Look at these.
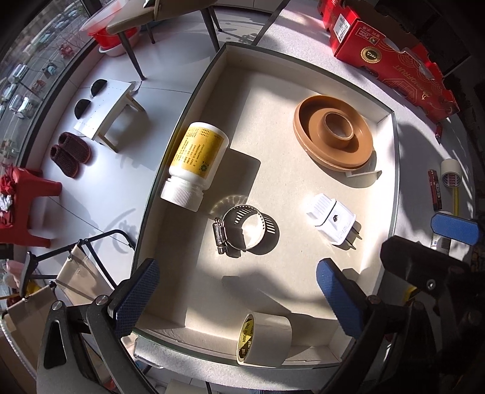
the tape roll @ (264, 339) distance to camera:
104 mm
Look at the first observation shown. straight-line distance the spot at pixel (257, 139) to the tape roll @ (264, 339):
162 mm
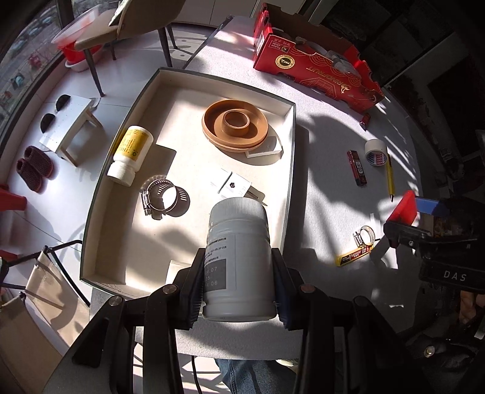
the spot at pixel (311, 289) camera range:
76 mm
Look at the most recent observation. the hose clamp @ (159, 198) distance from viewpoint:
194 mm
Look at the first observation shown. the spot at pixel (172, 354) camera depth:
139 mm
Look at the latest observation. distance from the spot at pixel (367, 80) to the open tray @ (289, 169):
372 mm
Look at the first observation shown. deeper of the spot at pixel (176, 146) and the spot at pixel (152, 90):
the spot at pixel (152, 90)
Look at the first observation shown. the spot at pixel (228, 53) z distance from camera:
148 mm
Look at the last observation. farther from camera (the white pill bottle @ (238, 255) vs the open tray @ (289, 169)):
the open tray
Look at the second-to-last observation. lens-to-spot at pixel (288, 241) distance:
153 mm
